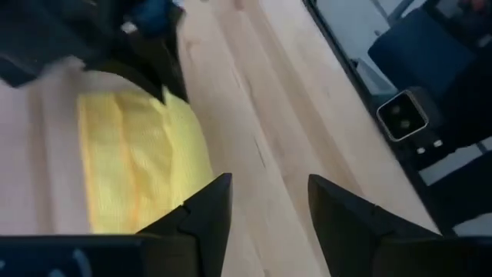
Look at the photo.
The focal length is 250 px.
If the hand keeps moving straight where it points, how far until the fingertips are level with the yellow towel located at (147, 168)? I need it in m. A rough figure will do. Looks like 0.09m.
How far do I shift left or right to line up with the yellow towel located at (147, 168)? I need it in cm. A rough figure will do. My estimate is 9cm to the left.
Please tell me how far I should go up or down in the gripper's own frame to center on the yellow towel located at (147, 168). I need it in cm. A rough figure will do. It's 4cm down.
